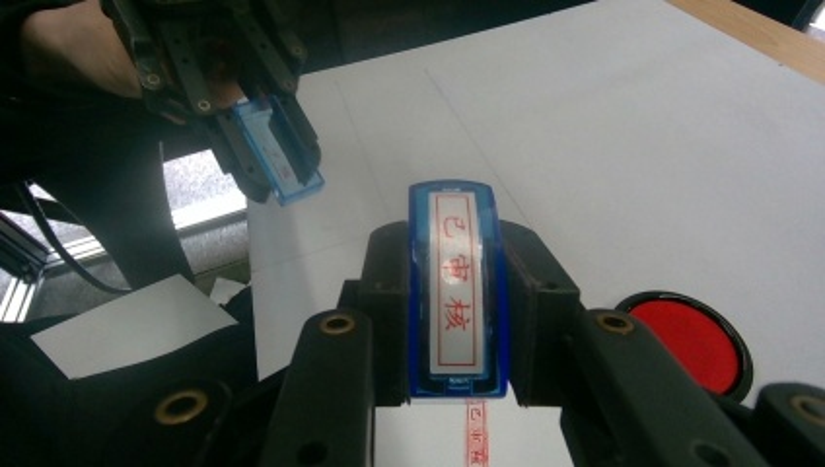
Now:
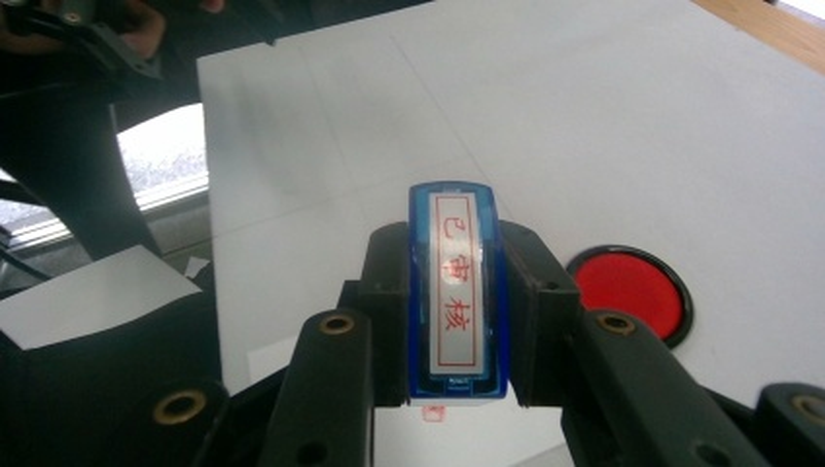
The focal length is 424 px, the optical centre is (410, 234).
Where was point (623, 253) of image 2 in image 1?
[672, 301]
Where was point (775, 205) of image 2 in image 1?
out of view
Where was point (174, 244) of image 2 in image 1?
[203, 264]
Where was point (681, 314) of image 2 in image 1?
[739, 370]
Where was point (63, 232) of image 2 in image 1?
[97, 250]
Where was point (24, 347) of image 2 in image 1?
[70, 376]
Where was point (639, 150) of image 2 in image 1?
[683, 190]
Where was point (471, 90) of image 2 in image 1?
[507, 126]
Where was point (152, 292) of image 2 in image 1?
[190, 324]
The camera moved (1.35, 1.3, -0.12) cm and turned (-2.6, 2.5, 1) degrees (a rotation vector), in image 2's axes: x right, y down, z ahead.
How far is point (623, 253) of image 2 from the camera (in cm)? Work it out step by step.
Match in image 1: (672, 301)
Lens distortion: small
With the camera's turn undone = (672, 301) rotated by (2.6, -2.5, -1) degrees = (647, 276)
Disparity in x = 647 − 623 = 24 px
Pixels from centre = 647 − 410 = 237 px
Depth = (focal length × move right − pixels from centre × move ahead) ÷ disparity = (424 × 1.35 − 237 × (-0.12)) ÷ 24 = (572.4 − (-28.44)) ÷ 24 = 600.84 ÷ 24 = 25.0 cm
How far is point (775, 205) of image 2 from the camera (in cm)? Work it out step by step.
Match in image 1: out of view, so can't triangulate
Depth ≈ 27.2 cm
